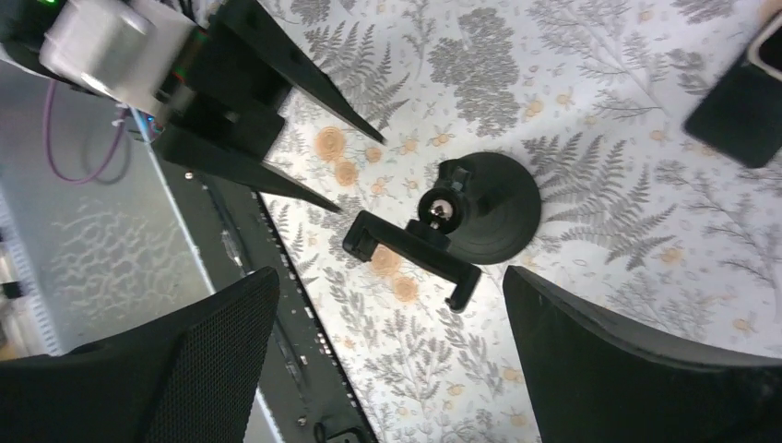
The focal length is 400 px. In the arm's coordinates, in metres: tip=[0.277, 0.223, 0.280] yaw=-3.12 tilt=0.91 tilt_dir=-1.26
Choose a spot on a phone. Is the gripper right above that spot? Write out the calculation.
Phone: pixel (734, 122)
Going straight down, the gripper lands at: (433, 259)
Offset right in the image ≈ 0.204 m
Offset up in the image ≈ 0.101 m
Image right, in the arm's axes = (cos(yaw), sin(yaw)) = (cos(-3.12), sin(-3.12)) = (-1.000, -0.022)
Image up, in the arm's axes = (-sin(yaw), cos(yaw)) = (0.022, -1.000)
Move = offset right * image right + offset up * image up = 0.204 * (-1.000, -0.022) + 0.101 * (0.022, -1.000) = (-0.202, -0.105) m
Target = tip + move = (0.277, 0.223) + (-0.202, -0.105) = (0.075, 0.118) m
Length of the move = sqrt((-0.202)^2 + (-0.105)^2) = 0.228 m
Lined up (within 0.02 m)? 0.228 >= 0.02, so no
